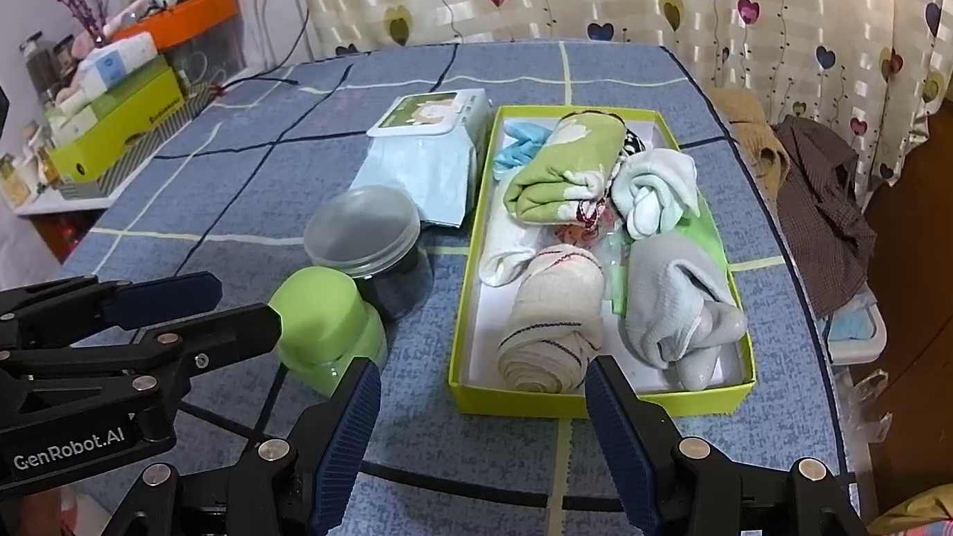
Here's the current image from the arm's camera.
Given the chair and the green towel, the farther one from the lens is the chair.
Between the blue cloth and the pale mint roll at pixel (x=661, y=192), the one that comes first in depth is the pale mint roll.
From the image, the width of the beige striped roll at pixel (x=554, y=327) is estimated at 5 cm.
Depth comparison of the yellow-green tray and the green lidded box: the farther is the yellow-green tray.
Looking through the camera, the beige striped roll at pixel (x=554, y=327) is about 19 cm away.
